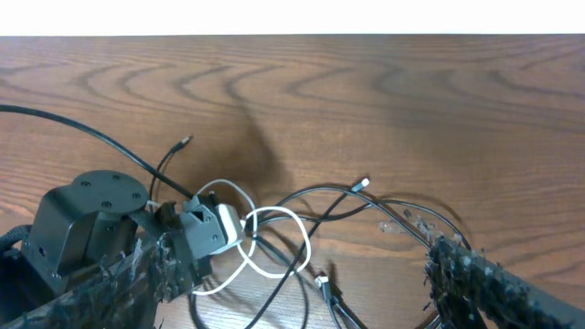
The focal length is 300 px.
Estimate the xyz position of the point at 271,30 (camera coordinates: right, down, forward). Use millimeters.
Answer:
(-30, -226, 505)

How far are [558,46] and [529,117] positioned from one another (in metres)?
0.125

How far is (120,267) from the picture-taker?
8.4 centimetres

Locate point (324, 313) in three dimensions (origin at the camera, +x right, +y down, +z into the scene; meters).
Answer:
(0.046, 0.195, 0.383)

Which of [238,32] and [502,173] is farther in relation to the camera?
[238,32]

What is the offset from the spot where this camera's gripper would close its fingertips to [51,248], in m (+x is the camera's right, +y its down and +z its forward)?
(-0.184, 0.031, 0.132)

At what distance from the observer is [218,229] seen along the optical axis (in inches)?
12.61

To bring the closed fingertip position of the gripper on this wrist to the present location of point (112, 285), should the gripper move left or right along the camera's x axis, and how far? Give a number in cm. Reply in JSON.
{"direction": "left", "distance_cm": 4.8}

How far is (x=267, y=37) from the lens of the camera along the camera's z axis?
1.679ft

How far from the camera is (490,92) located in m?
0.429

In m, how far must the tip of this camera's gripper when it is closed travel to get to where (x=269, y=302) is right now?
0.338

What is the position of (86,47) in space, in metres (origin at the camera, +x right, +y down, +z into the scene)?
(-0.392, -0.222, 0.567)

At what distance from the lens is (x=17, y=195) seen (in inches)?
19.67

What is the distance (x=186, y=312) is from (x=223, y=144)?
246mm

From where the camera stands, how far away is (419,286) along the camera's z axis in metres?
0.375

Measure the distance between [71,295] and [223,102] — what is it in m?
0.445

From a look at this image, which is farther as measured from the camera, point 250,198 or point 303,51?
point 303,51

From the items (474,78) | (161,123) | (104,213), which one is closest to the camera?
(104,213)

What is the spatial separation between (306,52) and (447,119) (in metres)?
0.242

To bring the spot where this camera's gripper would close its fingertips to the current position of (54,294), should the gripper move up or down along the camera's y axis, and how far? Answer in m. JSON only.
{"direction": "down", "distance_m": 0.068}

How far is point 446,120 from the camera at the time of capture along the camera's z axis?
0.428 m

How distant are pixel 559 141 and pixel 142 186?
0.527 metres

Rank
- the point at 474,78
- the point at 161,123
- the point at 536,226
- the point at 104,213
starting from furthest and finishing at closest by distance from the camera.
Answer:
the point at 161,123, the point at 474,78, the point at 536,226, the point at 104,213

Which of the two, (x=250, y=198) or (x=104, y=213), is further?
(x=250, y=198)

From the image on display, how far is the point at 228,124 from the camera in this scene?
47.8 centimetres

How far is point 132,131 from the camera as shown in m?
0.501

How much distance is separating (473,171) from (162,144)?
0.470 m
